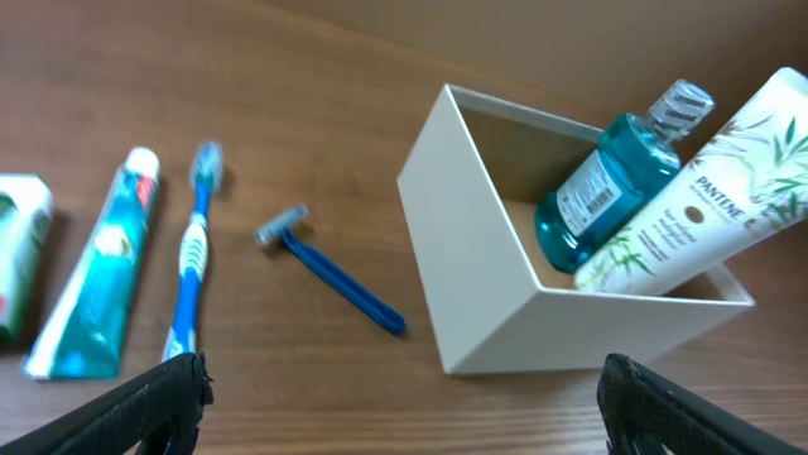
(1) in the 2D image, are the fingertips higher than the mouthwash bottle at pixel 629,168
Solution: No.
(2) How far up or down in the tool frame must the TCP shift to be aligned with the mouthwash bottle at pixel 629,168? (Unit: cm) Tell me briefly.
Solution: Shift 2.5 cm down.
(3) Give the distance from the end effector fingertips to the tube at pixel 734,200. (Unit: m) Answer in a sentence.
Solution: The straight-line distance between the gripper tips and the tube at pixel 734,200 is 0.251 m.
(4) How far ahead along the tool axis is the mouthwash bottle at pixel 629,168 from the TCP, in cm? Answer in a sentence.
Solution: In the pointing direction, the distance still to close between the jaws and the mouthwash bottle at pixel 629,168 is 23.2 cm.
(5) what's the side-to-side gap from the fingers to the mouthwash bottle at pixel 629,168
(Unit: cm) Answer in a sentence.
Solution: The off-center distance of the mouthwash bottle at pixel 629,168 from the gripper centerline is 17.3 cm to the right.
